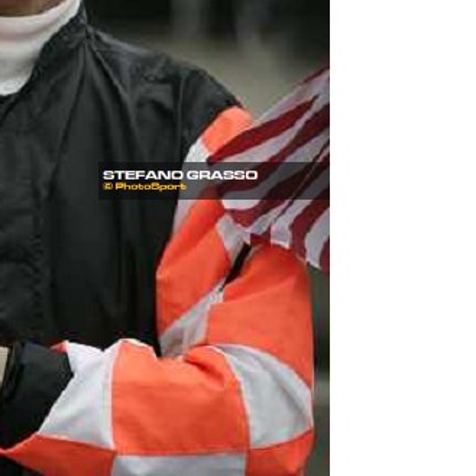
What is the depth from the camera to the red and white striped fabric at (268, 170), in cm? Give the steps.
Opposite edges: (325, 69), (324, 273)
True size parallel to the image plane ≈ 15.0 cm
Apparent size = √((325 - 324)² + (273 - 69)²) = 204 px
Focal length ≈ 9320 px
Depth = focal length · true size / apparent size = 9320 · 15.0 / 204 = 685.3 cm
